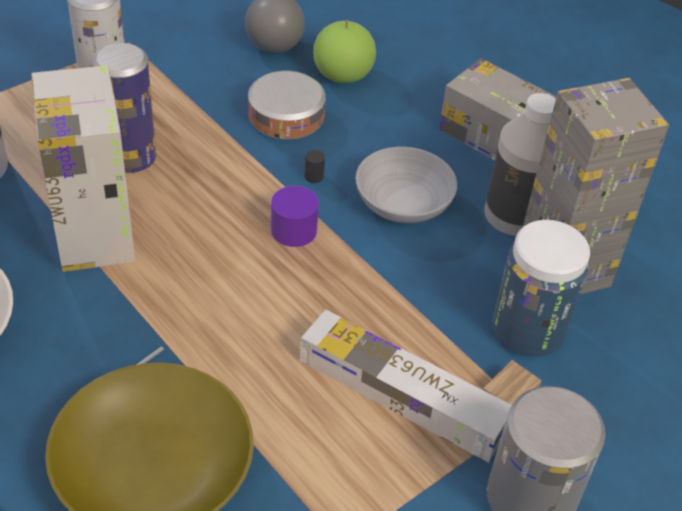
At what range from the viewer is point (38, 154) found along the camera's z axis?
1.15m

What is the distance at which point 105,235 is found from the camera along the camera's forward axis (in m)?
1.02

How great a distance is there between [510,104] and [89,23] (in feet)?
1.47

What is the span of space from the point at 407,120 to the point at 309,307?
303 millimetres

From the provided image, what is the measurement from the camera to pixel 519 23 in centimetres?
137.2

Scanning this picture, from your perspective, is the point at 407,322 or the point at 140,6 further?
the point at 140,6

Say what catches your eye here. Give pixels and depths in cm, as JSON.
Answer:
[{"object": "bowl", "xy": [406, 184], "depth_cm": 114.8}, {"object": "can", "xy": [131, 103], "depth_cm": 106.9}]

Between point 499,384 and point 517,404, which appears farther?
point 499,384

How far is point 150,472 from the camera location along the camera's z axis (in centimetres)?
89.1

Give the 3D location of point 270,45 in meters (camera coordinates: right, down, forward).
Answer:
(-0.082, -0.245, 1.264)

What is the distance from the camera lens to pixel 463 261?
108.2cm

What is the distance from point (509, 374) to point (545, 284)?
90 millimetres

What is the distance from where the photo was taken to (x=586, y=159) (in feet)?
3.02

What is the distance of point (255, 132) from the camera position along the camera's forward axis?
1.20 metres

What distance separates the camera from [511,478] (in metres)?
0.83

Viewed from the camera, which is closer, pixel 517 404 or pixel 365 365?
pixel 517 404

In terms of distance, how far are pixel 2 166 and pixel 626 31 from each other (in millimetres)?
779

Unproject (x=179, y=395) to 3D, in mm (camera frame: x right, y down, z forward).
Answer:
(-139, 121, 934)
